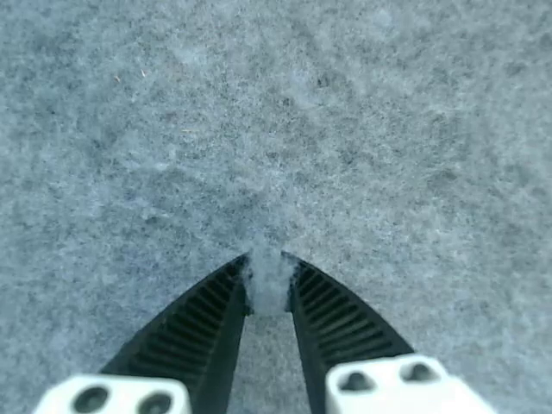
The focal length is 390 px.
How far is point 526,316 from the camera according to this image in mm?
126

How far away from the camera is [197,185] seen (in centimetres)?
13.4

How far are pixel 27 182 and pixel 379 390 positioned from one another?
132 mm

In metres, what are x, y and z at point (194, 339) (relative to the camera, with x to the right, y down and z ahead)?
(-0.019, 0.031, 0.093)

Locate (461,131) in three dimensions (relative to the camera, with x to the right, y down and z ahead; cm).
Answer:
(6.1, -2.5, 13.0)

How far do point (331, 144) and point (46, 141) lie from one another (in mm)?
99

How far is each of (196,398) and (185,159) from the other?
81mm

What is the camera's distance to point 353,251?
13.0cm

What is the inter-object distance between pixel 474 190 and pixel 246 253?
0.078m

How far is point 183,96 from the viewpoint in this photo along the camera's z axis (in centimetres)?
13.5

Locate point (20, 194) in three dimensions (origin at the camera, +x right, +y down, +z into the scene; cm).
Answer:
(-8.9, -0.4, 13.7)

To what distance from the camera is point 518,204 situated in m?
0.128

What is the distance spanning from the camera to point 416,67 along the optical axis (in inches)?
5.15

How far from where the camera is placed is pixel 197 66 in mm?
135

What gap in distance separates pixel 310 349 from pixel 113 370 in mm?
42

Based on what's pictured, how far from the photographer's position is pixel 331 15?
132 mm

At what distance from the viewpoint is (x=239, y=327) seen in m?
0.114
